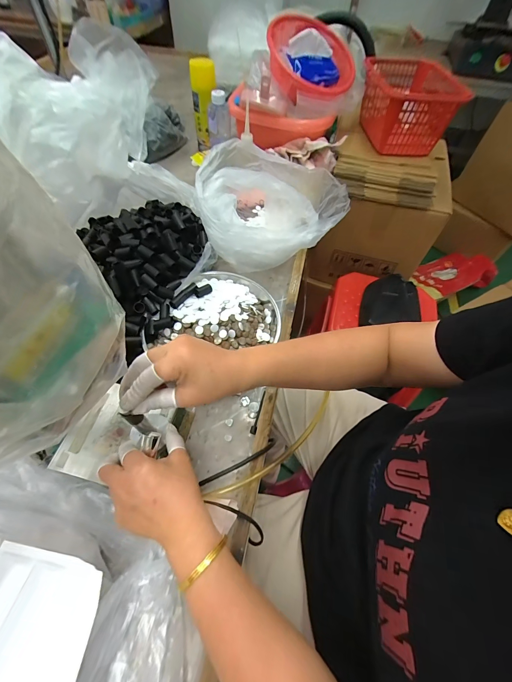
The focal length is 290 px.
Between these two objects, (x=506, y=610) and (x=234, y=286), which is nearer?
(x=506, y=610)

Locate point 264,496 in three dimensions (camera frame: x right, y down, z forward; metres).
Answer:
(0.016, 0.287, 0.532)

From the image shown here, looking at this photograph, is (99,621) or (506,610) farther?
(99,621)

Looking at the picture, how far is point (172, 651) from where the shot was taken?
29.4cm

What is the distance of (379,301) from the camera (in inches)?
29.41

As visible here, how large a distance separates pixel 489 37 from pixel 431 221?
1174 millimetres

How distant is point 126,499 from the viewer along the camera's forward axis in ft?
0.91

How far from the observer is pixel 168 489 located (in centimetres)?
28.5

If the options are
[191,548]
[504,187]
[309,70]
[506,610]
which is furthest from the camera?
[504,187]

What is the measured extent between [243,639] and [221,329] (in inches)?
13.83

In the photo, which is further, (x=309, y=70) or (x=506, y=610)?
(x=309, y=70)

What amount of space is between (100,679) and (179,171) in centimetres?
96.2

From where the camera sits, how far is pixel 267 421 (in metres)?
0.41

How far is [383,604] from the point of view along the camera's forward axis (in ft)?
0.71

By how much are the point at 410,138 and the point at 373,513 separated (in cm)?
82.8

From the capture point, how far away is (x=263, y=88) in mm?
626

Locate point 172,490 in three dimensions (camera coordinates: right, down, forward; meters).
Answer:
(-0.083, 0.149, 0.286)

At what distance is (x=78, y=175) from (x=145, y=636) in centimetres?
53.0

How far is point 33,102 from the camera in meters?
0.33

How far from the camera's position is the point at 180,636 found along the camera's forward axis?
0.30 m

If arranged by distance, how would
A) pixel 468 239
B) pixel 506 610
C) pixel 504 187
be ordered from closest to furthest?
pixel 506 610, pixel 504 187, pixel 468 239

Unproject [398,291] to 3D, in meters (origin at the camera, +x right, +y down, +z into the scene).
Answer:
(0.368, -0.128, 0.740)

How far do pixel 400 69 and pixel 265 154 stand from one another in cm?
60.8
